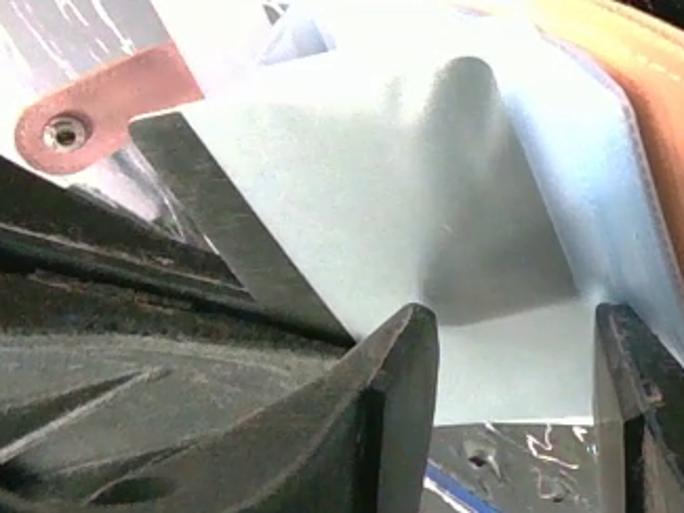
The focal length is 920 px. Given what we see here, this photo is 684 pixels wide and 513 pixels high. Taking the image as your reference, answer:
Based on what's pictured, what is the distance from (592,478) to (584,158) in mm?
123

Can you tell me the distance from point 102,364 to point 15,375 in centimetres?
1.4

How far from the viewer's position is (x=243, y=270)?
0.162 metres

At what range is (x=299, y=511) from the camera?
78 millimetres

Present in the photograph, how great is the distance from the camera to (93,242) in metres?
0.162

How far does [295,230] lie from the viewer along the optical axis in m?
0.154

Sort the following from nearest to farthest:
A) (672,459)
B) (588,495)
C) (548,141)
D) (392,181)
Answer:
(672,459)
(548,141)
(392,181)
(588,495)

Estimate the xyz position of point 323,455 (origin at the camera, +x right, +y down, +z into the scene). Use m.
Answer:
(-0.001, 0.018, 0.087)

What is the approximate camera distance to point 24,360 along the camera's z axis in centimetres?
16.0

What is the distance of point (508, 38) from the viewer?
11.1 cm

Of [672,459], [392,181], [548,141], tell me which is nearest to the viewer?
[672,459]

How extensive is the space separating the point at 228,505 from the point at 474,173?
3.06 inches

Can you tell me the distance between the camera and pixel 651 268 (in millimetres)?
125

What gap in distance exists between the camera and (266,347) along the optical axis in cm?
16.1

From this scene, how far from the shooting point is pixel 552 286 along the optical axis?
0.486ft

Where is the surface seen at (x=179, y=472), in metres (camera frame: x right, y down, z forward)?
(-0.013, 0.018, 0.084)

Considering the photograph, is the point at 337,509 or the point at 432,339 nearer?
the point at 337,509

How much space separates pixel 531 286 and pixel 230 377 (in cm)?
5.3

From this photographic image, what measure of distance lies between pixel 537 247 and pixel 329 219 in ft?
0.112

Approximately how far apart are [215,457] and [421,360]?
0.058 m

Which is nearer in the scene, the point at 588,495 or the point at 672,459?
the point at 672,459

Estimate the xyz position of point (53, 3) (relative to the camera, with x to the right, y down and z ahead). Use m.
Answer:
(-0.083, -0.076, 0.293)

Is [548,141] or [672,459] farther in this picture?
[548,141]
